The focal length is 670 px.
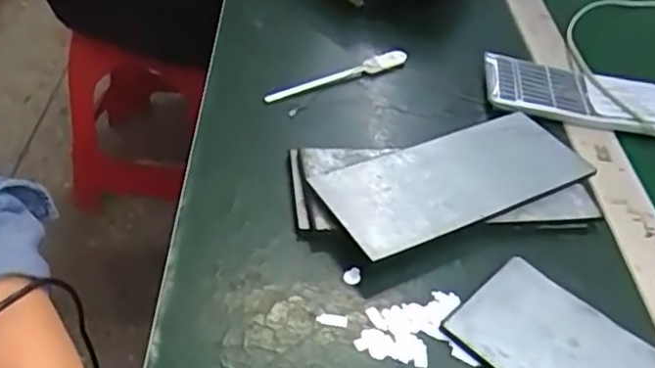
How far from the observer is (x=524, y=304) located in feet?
1.348

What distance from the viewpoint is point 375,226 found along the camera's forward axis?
423mm

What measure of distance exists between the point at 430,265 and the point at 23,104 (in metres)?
1.545

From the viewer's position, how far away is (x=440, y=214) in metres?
0.440

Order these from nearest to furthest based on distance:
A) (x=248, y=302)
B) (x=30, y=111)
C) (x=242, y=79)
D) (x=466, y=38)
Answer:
(x=248, y=302), (x=242, y=79), (x=466, y=38), (x=30, y=111)

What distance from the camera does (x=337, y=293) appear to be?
408 millimetres

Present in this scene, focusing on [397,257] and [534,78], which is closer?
[397,257]

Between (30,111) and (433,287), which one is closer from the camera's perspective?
(433,287)

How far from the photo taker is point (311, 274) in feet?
1.361

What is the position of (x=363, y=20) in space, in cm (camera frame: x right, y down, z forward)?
(3.5, -16.0, 65.1)

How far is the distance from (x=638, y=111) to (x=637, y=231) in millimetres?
130

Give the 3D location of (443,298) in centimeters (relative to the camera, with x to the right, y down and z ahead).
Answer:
(7.0, 6.9, 41.0)

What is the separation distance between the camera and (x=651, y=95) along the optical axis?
0.592 m

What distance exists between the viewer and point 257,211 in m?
0.449

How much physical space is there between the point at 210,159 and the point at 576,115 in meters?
0.302

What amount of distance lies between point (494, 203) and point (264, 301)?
6.85 inches

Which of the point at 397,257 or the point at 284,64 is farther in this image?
the point at 284,64

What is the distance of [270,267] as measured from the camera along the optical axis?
0.416m

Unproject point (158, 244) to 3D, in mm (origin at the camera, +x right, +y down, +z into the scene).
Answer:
(-352, 125, 1390)

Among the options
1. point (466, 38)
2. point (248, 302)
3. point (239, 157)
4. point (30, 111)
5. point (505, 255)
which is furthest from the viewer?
point (30, 111)

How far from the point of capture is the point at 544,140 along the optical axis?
51.0cm

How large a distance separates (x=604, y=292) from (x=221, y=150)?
27.7 centimetres

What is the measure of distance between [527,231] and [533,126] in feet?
0.337
